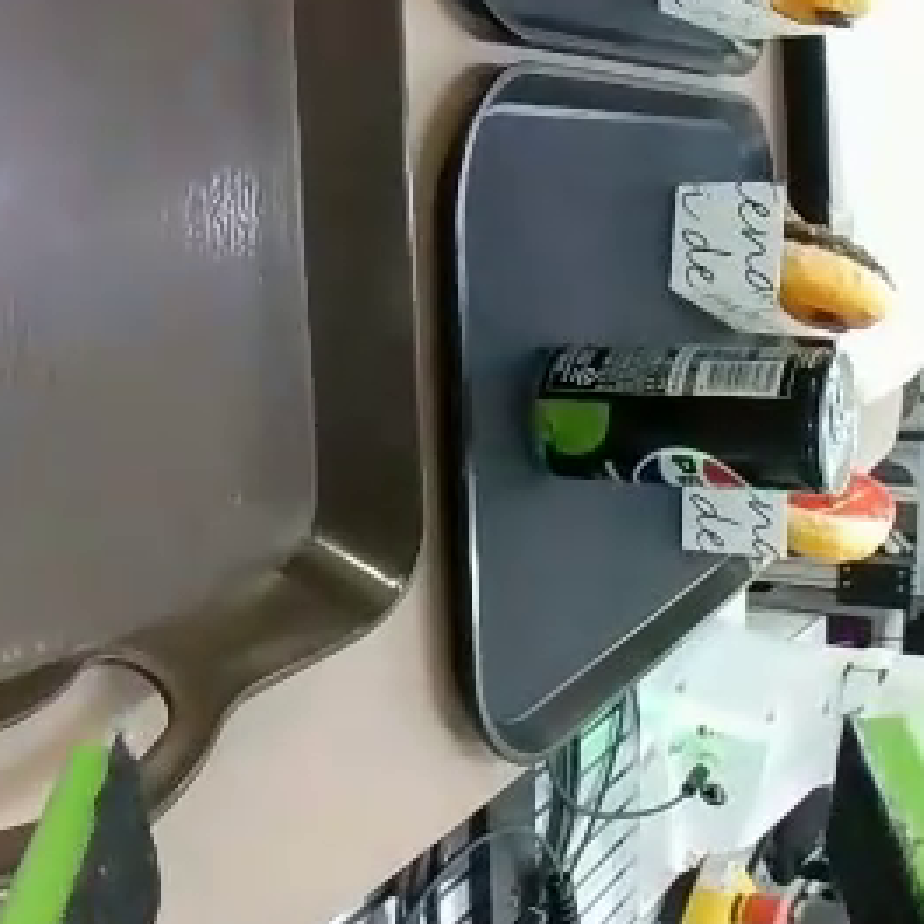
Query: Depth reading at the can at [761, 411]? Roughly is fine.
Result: 43cm
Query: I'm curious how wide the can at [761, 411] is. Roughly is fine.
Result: 5cm
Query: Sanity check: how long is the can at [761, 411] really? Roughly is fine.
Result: 12cm
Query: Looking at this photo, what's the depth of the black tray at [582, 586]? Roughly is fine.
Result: 52cm
